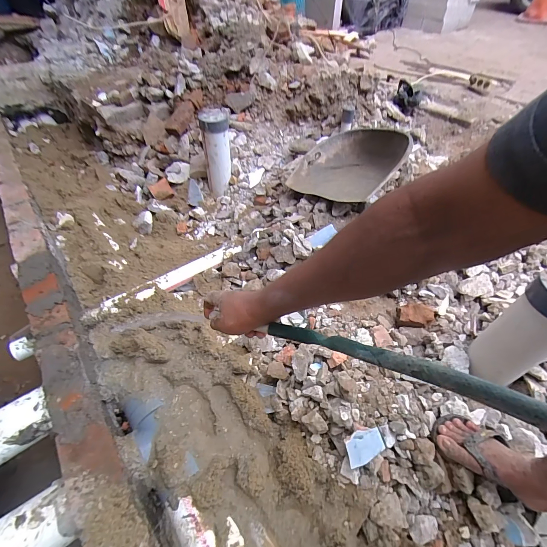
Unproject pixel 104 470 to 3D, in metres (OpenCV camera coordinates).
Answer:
(-0.328, 0.383, 0.572)

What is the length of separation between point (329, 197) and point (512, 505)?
0.910 meters

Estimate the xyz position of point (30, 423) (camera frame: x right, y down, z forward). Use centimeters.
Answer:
(-55.5, 34.1, 67.2)

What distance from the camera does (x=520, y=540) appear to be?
562 millimetres

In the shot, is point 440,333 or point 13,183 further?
point 13,183

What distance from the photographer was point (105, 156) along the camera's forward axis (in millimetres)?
1715

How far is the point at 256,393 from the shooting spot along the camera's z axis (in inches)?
28.68

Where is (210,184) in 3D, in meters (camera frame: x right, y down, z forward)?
(-0.297, -0.421, 1.398)

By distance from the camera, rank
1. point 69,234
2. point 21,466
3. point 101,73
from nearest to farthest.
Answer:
point 21,466
point 69,234
point 101,73

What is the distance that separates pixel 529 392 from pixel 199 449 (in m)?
0.796

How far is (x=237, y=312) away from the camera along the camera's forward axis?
0.404m

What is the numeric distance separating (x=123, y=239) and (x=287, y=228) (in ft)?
2.488

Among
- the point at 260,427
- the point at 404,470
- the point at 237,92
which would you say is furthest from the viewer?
the point at 237,92

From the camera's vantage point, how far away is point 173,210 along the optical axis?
1.394 metres

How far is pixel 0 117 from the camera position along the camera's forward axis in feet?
6.205

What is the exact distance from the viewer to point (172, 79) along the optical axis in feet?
5.233

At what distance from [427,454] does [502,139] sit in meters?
0.623

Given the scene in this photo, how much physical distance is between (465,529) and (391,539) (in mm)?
154

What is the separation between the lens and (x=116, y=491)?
0.547 metres

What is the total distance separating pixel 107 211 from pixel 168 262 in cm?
52.3

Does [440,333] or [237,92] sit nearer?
[440,333]

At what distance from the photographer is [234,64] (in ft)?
5.034
